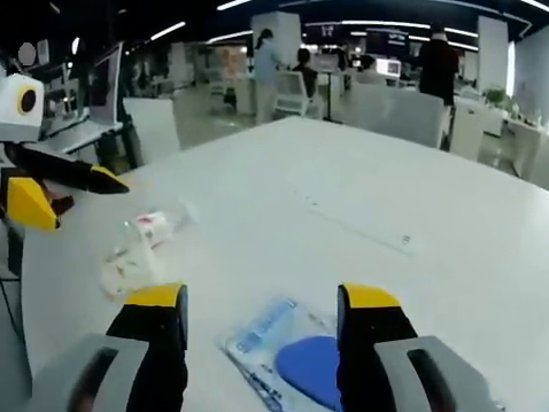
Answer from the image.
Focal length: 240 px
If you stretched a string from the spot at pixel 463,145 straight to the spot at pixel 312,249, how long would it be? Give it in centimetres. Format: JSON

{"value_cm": 287.6}

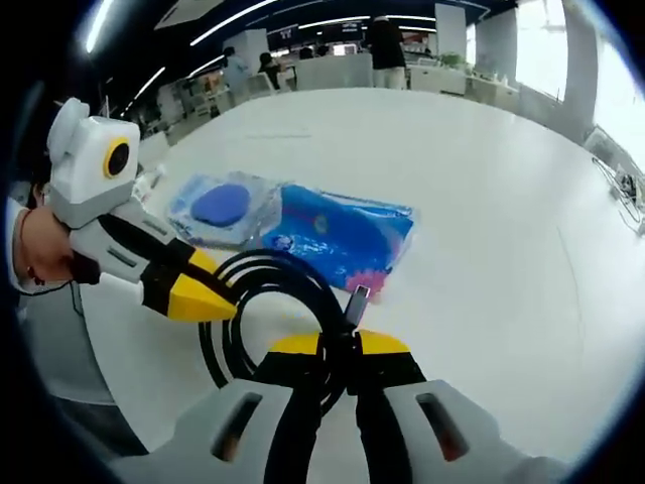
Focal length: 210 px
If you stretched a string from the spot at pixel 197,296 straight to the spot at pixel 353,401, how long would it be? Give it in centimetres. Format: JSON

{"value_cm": 12.3}

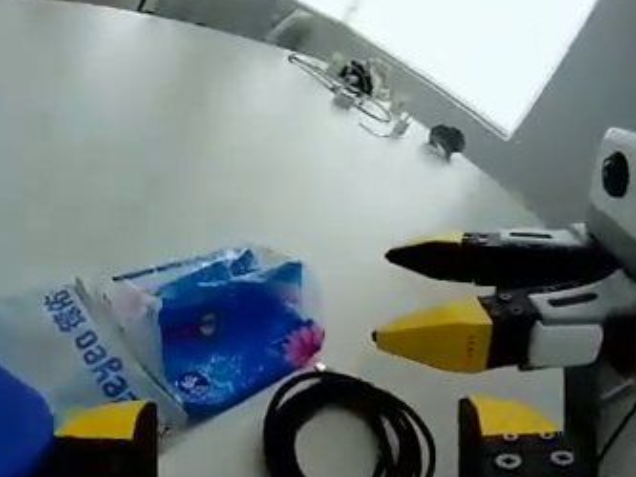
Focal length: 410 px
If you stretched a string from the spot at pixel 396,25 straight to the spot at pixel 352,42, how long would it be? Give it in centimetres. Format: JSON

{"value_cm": 27.7}

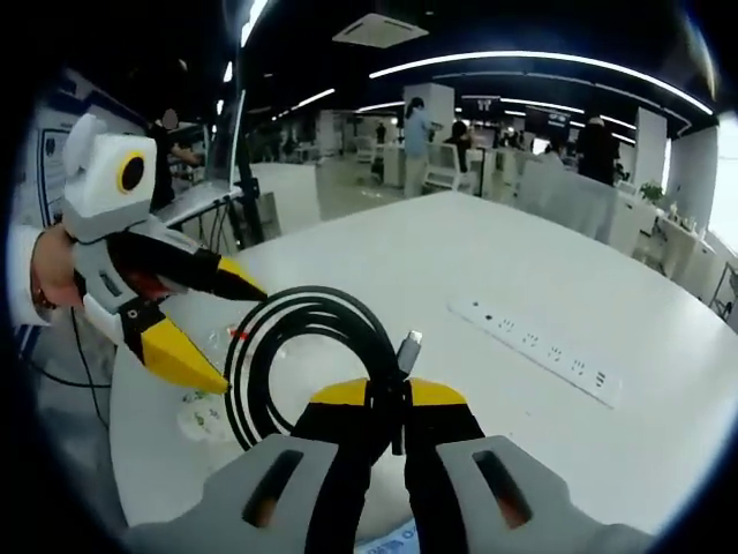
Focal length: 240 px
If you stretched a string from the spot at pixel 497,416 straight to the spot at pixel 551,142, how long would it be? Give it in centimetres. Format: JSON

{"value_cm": 329.7}

